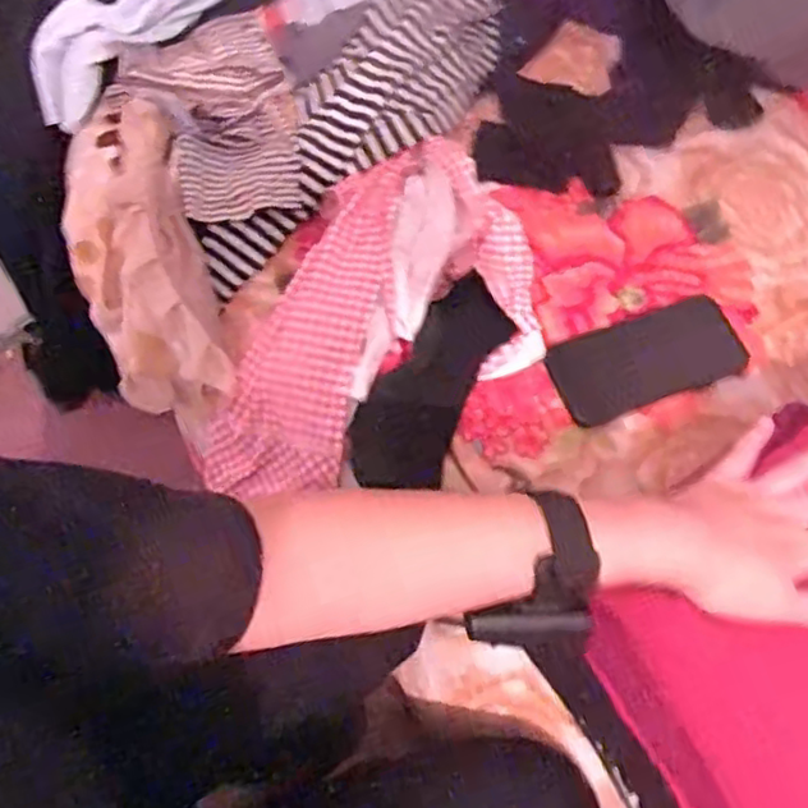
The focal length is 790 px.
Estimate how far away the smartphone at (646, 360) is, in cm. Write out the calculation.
Edge pixels: (558, 395), (734, 329)
Actual size across the line of sight ≈ 16.1 cm
Size in pixels = √((734 - 558)² + (395 - 329)²) = 188 px
Distance from the camera = focal length × actual size / size in pixels = 790 × 16.1 / 188 = 67.7 cm
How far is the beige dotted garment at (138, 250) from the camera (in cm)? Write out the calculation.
Edge pixels: (102, 106), (192, 444)
Actual size across the line of sight ≈ 31.2 cm
Size in pixels = √((192 - 102)² + (444 - 106)²) = 350 px
Distance from the camera = focal length × actual size / size in pixels = 790 × 31.2 / 350 = 70.4 cm
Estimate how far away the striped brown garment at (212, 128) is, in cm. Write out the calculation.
Edge pixels: (185, 36), (250, 217)
Actual size across the line of sight ≈ 17.4 cm
Size in pixels = √((250 - 185)² + (217 - 36)²) = 192 px
Distance from the camera = focal length × actual size / size in pixels = 790 × 17.4 / 192 = 71.6 cm
